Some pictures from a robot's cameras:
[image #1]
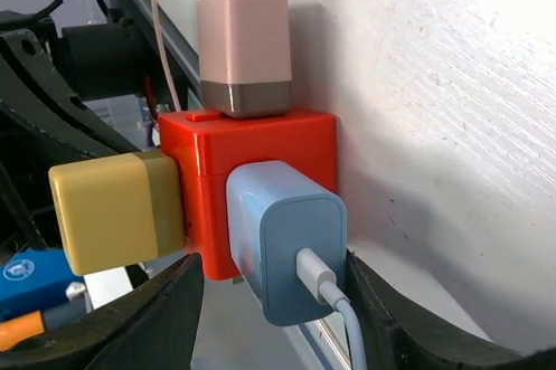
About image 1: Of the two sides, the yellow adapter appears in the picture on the left.
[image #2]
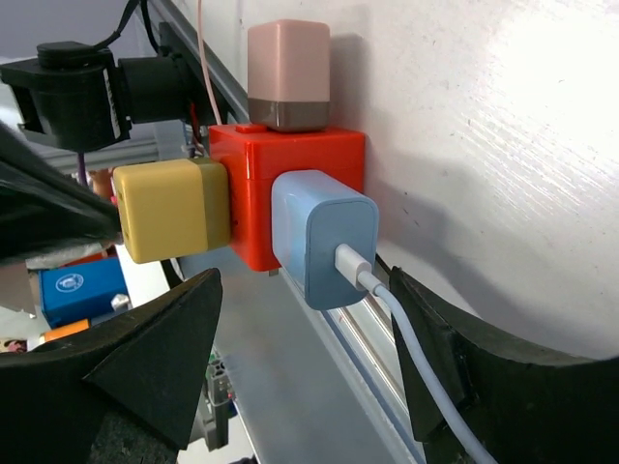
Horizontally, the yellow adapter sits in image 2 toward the left.
